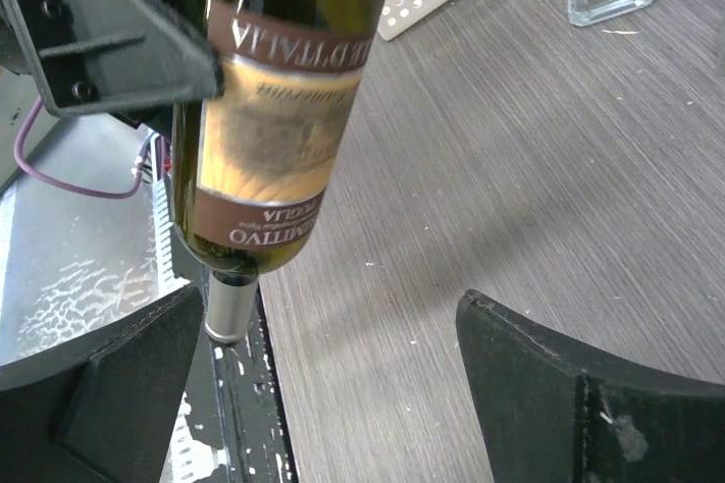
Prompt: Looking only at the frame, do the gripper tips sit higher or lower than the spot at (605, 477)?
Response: higher

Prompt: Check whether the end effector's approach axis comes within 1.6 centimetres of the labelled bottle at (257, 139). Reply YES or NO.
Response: NO

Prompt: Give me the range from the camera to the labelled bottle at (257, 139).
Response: 16.4 centimetres

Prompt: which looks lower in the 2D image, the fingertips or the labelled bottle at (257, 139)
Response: the fingertips

